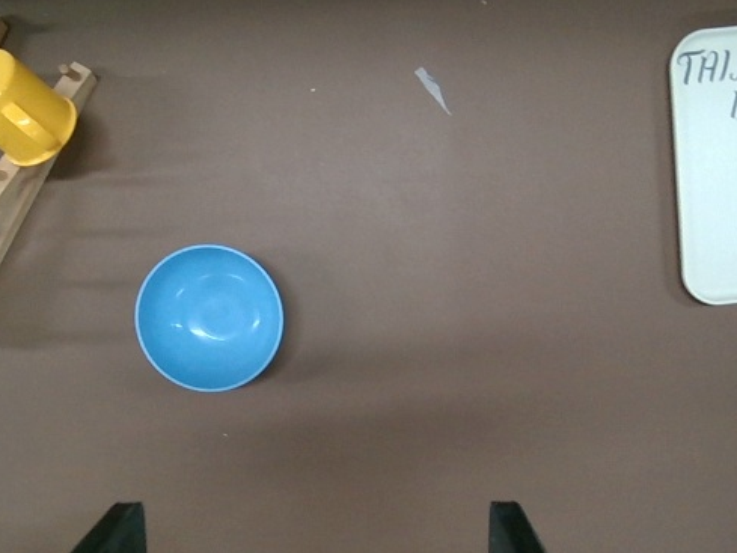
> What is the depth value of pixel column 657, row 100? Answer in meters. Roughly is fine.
0.58 m
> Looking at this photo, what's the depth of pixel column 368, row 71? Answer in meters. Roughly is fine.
0.57 m
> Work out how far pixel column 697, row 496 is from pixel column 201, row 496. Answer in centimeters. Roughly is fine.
50 cm
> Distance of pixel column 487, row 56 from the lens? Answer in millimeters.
572 mm
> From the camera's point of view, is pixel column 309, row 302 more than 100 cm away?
no
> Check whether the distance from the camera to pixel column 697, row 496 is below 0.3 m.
no
